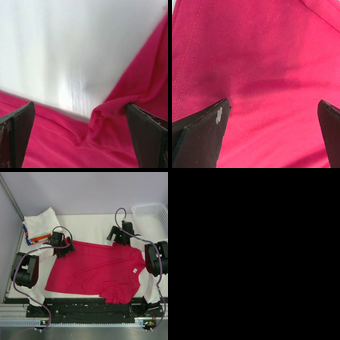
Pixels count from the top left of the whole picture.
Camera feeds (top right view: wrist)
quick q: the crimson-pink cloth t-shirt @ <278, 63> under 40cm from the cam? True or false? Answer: true
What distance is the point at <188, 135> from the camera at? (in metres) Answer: The camera is 0.083m from the point at <188, 135>.
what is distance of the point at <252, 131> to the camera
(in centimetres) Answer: The point at <252, 131> sits about 18.9cm away.
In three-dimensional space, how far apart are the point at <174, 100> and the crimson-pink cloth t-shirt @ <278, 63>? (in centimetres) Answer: That's roughly 10.8cm.
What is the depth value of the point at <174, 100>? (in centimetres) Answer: About 14.5cm from the camera.
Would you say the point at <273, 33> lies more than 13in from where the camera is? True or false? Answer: false
